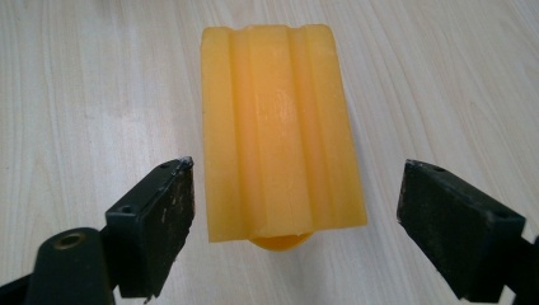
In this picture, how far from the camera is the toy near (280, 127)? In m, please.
I'd estimate 0.130 metres.
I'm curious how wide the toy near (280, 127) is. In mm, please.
I'd put it at 70 millimetres.
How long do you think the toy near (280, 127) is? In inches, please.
Maybe 4.6 inches.
